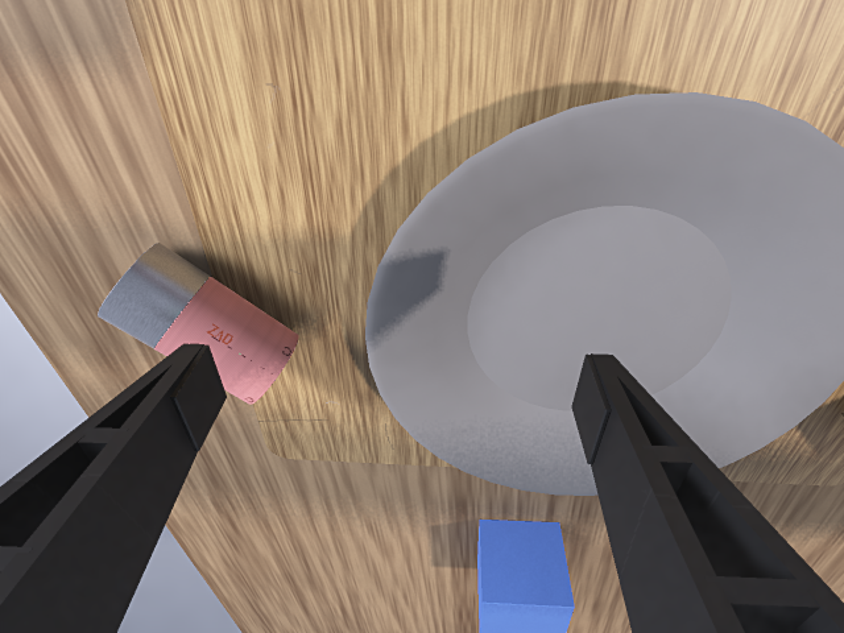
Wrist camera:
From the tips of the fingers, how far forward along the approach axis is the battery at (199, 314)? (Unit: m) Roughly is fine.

0.05

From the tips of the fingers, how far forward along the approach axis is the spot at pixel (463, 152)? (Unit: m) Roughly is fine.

0.07

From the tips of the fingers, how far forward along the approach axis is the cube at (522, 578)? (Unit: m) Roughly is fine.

0.04

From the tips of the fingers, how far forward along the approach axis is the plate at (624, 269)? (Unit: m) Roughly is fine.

0.07

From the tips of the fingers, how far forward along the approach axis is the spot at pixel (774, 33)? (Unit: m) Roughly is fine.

0.07

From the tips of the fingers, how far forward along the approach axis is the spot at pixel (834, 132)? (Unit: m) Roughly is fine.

0.07

